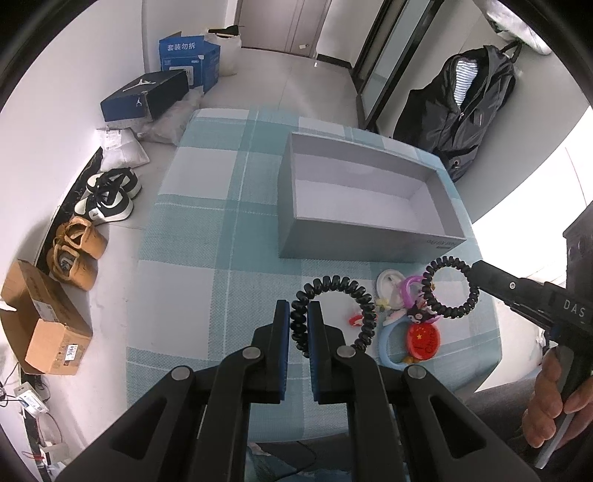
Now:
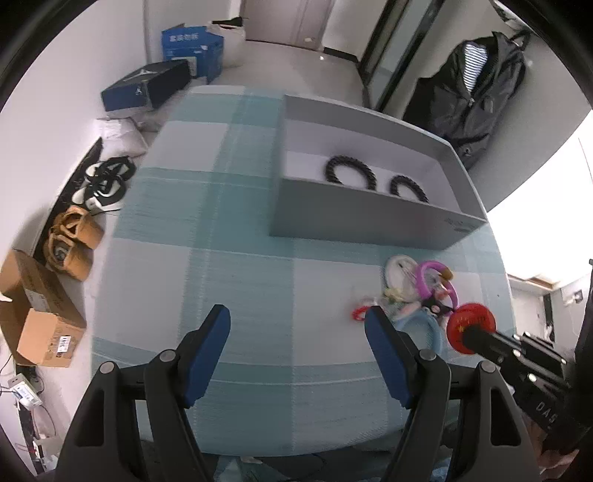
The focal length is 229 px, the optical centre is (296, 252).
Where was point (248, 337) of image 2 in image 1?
hidden
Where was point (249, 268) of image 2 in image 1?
[265, 286]
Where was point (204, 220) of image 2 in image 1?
[223, 244]
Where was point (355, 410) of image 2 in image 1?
hidden
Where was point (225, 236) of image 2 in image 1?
[243, 258]
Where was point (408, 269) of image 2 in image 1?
[396, 282]
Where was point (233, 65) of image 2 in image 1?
[229, 73]
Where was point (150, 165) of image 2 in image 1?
[169, 192]
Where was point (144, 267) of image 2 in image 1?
[173, 286]
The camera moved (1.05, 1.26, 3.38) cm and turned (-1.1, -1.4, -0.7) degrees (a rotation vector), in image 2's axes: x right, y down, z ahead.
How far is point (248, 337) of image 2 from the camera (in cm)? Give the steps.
In image 1: hidden, so can't triangulate
Estimated depth ≈ 13.6 cm
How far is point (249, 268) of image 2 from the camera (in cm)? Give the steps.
In image 1: (265, 286)
Lens distortion: small
With the camera's turn undone = (265, 286) rotated by (1.1, 1.4, 0.7) degrees = (270, 281)
Parallax in x = 270 - 249 = 21 px
Pixels from centre = 270 - 296 = -26 px
Depth = (focal length × move right - pixels from centre × move ahead) / parallax = (229 × 1.05 - (-26) × 3.38) / 21 = (240.45 - (-87.88)) / 21 = 328.33 / 21 = 15.6 cm
